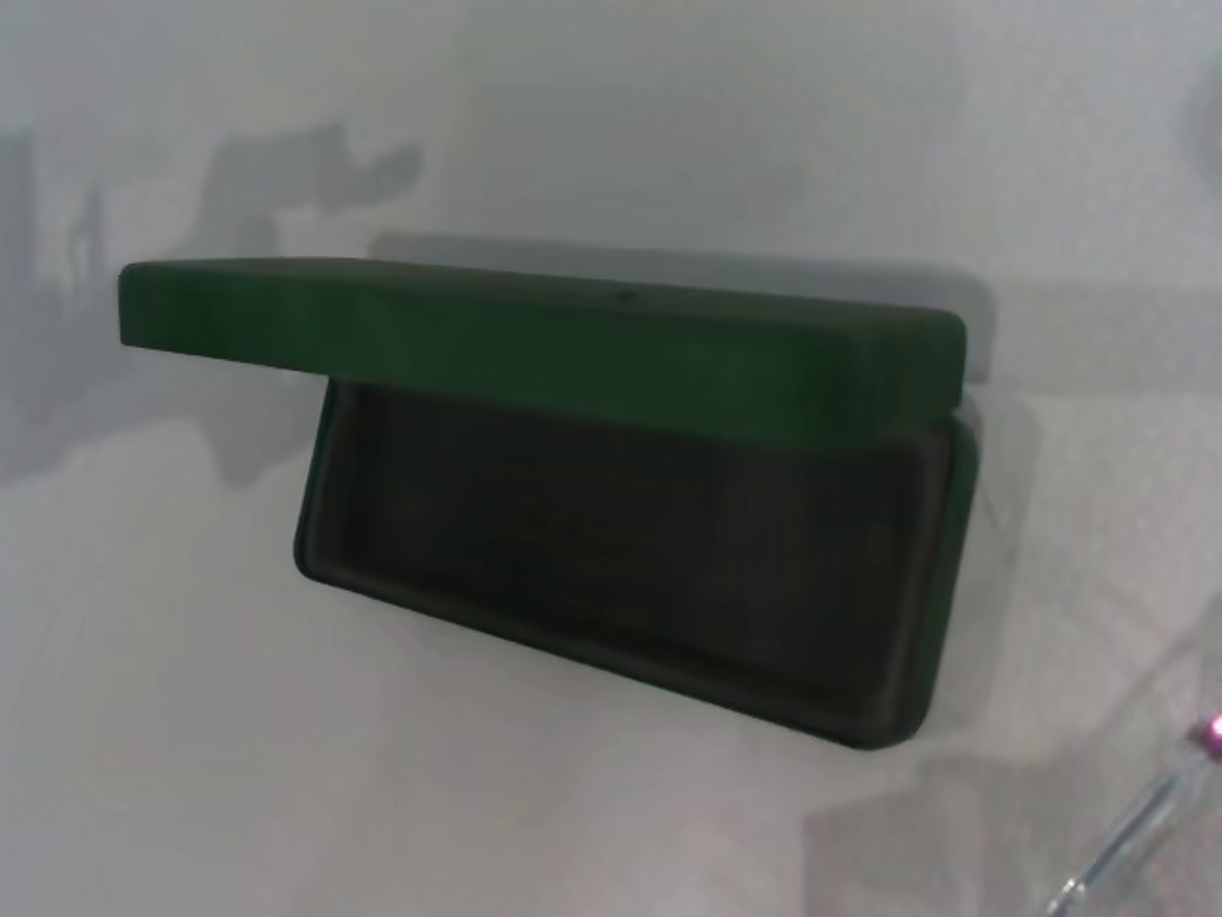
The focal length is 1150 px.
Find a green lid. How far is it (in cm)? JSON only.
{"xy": [745, 367], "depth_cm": 16.2}
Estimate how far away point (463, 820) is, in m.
0.27
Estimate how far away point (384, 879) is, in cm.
27.4
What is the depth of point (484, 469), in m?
0.27
